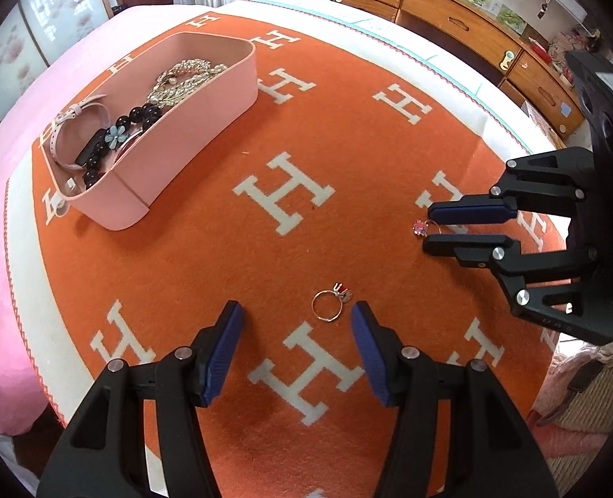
**Question:** Estimate how far from the lens pixel (133, 99) is.
**Answer:** 162 millimetres

**Question:** If you measured from the camera, would pixel (141, 153) or pixel (200, 393) be closer?
**Answer:** pixel (200, 393)

**Question:** Could you work out the distance between pixel (396, 163) and pixel (173, 130)?
**Answer:** 159 millimetres

